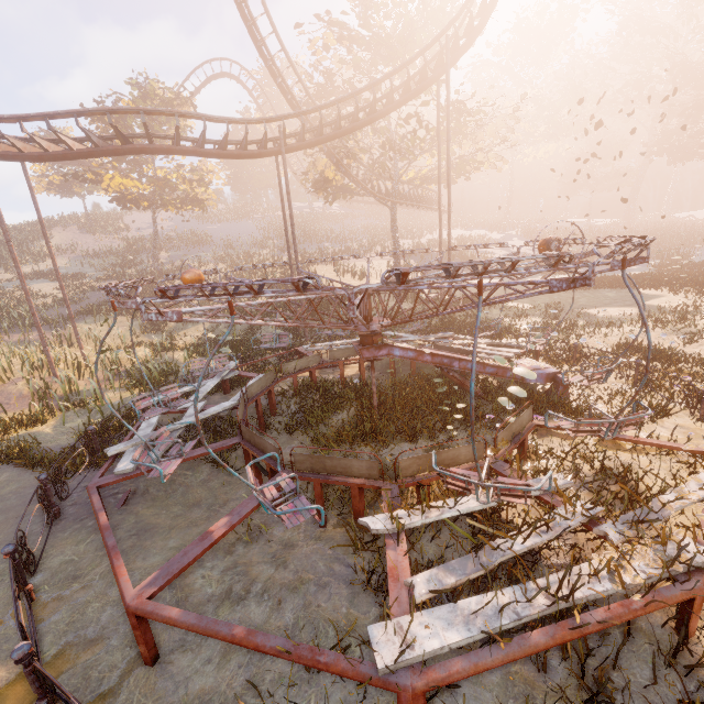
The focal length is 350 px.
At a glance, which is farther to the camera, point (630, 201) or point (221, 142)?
point (630, 201)

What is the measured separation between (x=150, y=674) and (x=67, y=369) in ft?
53.1

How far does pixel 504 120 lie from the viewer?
1029 inches

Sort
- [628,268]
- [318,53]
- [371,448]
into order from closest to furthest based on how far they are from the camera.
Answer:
[371,448], [318,53], [628,268]

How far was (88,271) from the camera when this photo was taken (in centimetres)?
3606

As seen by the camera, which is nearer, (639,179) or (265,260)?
(265,260)

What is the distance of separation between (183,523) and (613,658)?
6751 millimetres

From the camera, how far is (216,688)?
387cm

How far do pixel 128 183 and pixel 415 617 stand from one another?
34854mm

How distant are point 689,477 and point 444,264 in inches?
247

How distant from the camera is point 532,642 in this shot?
3.22m

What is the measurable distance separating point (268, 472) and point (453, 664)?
420 cm

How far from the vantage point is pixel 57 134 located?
40.1 ft

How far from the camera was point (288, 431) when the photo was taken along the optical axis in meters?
9.45

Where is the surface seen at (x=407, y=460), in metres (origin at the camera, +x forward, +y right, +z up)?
(5.48, 0.87, -1.69)

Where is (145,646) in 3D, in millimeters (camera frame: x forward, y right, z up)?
(4043, -2369, -3380)

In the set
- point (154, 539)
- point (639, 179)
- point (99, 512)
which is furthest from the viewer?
point (639, 179)

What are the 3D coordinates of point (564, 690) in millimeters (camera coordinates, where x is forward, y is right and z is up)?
(3283, 1985, -3155)

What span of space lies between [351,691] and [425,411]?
19.5ft

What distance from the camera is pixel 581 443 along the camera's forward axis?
7262 mm

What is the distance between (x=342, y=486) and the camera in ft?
23.2

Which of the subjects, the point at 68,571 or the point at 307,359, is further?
the point at 307,359

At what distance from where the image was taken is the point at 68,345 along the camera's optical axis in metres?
20.5
